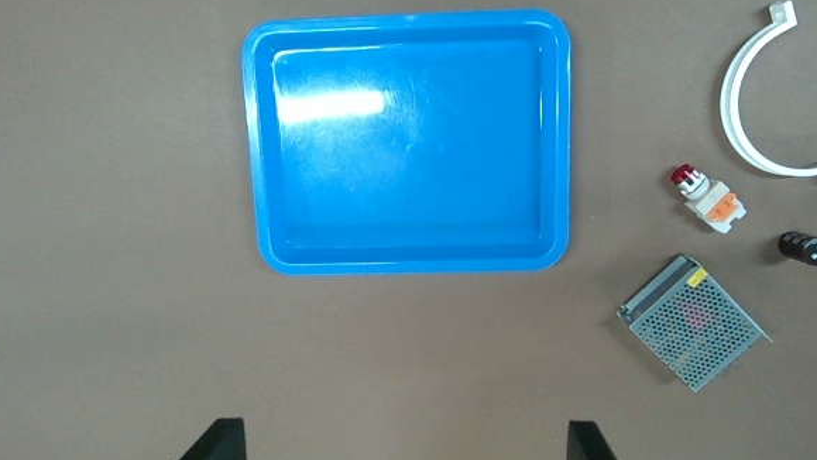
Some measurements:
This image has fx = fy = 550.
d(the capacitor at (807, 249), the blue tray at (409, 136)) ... 16.7 in
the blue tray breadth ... 13.0 in
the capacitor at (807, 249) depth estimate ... 21.6 in
